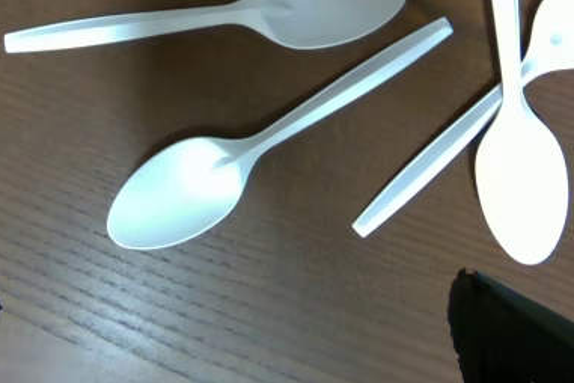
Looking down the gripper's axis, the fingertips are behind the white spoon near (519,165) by 10.8cm.
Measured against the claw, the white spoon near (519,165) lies right.
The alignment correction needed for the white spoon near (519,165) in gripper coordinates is 13.0cm right and 3.4cm down.
